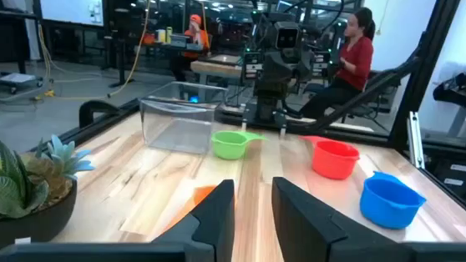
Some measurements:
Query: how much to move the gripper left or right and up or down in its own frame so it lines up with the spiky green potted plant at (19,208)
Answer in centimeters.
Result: Left 19.5 centimetres, down 8.0 centimetres.
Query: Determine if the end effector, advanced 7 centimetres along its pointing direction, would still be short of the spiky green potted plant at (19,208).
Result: Yes.
